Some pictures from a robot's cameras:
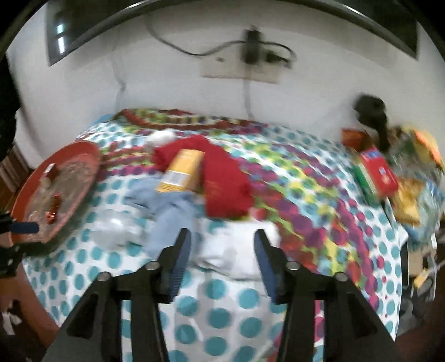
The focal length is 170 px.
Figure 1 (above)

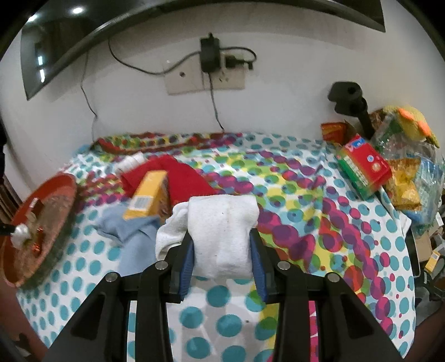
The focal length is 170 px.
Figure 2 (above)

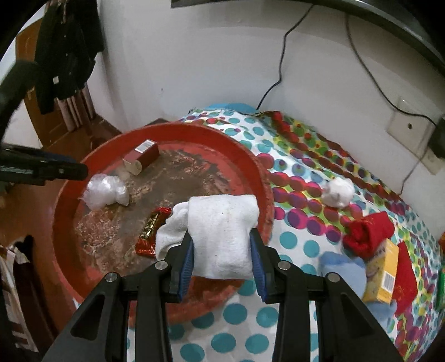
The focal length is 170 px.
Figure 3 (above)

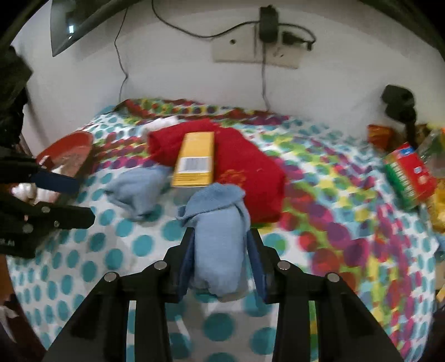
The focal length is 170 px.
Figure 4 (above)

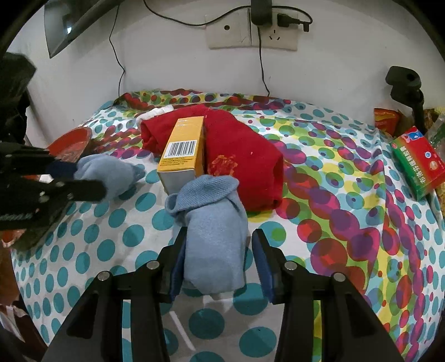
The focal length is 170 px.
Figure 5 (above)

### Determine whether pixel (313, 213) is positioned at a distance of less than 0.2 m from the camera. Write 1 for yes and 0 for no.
1

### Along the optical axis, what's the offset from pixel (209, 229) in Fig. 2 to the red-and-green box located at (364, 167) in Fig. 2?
0.100 m more distance.

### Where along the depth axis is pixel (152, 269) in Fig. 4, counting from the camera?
Estimated at 0.072 m.

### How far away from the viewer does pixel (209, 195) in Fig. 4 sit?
0.124 m.

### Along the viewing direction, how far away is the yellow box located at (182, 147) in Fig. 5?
Approximately 0.136 m.

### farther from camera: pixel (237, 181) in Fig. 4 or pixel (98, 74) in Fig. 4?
pixel (98, 74) in Fig. 4

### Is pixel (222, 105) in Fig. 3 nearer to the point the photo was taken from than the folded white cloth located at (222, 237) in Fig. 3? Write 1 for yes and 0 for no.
0

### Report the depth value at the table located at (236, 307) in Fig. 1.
Roughly 0.152 m.

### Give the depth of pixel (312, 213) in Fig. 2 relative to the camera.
0.199 m from the camera.

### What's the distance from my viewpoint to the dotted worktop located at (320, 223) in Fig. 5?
0.133 m or so.

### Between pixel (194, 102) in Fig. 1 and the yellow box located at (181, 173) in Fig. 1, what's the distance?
My estimate is 0.268 m.

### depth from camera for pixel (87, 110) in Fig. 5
About 0.469 m from the camera.

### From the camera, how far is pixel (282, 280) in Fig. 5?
Somewhere near 0.069 m.

